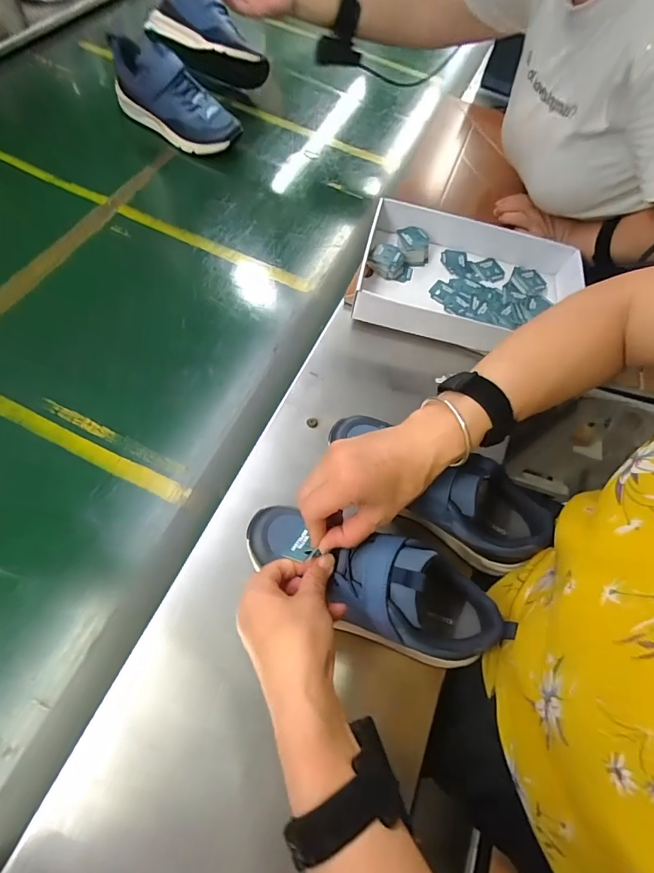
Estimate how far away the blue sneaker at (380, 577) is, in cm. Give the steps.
Edges: (246, 531), (510, 639)
Actual span parallel to the image plane ≈ 23.9 cm
Apparent span = √((510 − 246)² + (639 − 531)²) = 285 px
Focal length ≈ 420 px
Distance from the camera = focal length × actual span / apparent span = 420 × 23.9 / 285 = 35.2 cm
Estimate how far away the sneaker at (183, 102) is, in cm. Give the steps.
Edges: (109, 34), (222, 152)
Actual span parallel to the image plane ≈ 28.0 cm
Apparent span = √((222 − 109)² + (152 − 34)²) = 163 px
Distance from the camera = focal length × actual span / apparent span = 420 × 28.0 / 163 = 72.1 cm
